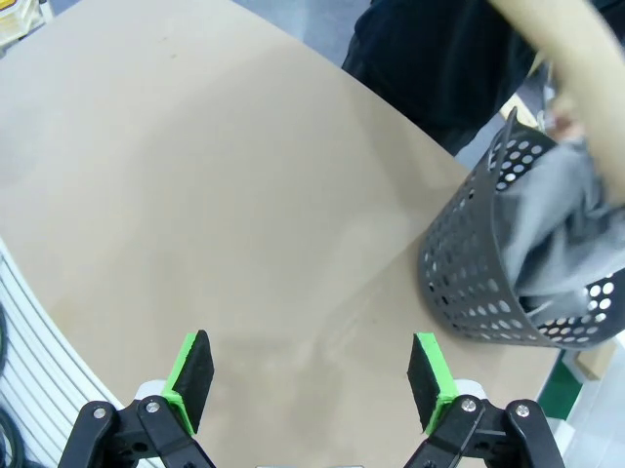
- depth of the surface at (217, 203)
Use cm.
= 44.2
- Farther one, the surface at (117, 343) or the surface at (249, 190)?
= surface at (249, 190)
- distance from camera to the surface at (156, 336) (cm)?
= 37.9
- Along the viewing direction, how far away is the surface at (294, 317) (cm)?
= 41.4
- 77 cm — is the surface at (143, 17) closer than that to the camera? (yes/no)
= Yes
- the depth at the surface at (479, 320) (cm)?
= 33.5
